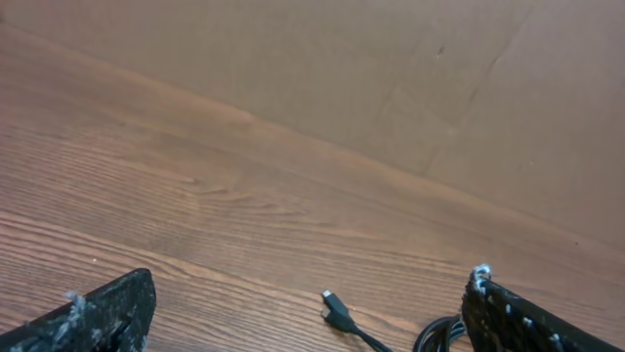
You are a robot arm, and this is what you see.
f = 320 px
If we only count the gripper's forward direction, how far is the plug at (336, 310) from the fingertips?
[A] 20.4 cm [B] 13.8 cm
B
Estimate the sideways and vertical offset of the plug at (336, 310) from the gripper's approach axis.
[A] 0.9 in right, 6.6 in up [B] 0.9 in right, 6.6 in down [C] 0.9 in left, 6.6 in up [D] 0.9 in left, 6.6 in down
B
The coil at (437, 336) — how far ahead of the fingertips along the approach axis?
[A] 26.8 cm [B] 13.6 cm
B
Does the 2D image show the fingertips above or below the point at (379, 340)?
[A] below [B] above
B
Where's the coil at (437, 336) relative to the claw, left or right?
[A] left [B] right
B
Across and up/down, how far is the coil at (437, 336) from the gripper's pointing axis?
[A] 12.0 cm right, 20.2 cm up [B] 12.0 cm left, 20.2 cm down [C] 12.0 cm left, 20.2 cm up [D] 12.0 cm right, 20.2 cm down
D
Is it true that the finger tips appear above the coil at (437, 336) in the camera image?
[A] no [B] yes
B
